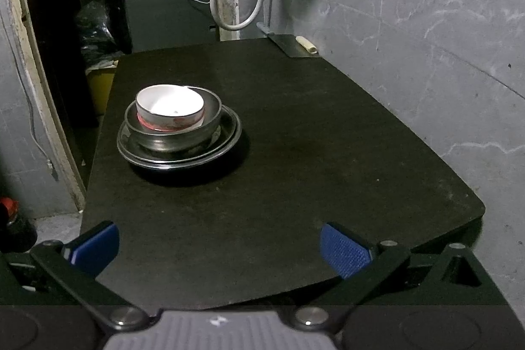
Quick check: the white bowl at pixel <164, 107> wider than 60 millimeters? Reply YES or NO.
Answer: YES
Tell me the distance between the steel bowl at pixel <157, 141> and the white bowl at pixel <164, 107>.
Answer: In the real scene, the steel bowl at pixel <157, 141> and the white bowl at pixel <164, 107> are separated by 45 millimeters, point to point.
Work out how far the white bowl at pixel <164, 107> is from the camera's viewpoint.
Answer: The image puts the white bowl at pixel <164, 107> at a depth of 378 millimeters.
